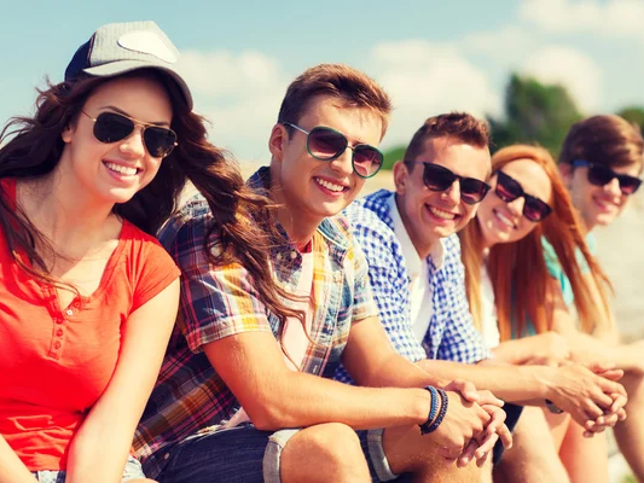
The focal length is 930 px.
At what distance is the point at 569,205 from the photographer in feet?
16.6

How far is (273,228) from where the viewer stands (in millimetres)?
3128

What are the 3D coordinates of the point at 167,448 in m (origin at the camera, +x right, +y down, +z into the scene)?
(-0.51, 0.69, 3.09)

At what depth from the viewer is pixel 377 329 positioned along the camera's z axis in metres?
3.51

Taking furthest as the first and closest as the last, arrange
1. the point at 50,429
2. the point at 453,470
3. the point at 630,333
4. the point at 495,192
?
the point at 630,333
the point at 495,192
the point at 453,470
the point at 50,429

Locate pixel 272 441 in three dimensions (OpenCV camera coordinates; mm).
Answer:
(-153, 616, 2864)

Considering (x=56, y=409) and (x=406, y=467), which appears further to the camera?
(x=406, y=467)

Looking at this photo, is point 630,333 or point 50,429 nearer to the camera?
point 50,429

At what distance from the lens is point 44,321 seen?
98.7 inches

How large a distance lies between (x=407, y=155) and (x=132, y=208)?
179 centimetres

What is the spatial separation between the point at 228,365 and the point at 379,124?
106cm

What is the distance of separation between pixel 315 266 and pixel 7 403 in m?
1.16

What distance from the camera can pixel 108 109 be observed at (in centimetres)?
261

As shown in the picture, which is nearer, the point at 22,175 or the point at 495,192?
the point at 22,175

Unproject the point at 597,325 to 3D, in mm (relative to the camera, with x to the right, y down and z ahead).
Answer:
(1550, 473, 5221)

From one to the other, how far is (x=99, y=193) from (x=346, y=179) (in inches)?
37.6

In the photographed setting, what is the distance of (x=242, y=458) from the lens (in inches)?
116

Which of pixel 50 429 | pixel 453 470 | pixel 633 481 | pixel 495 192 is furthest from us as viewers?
pixel 633 481

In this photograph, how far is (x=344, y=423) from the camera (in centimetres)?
298

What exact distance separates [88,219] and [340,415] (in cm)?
99

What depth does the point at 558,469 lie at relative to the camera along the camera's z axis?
3.91 m

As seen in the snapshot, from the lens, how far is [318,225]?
10.8 ft

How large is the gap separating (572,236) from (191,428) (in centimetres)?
284
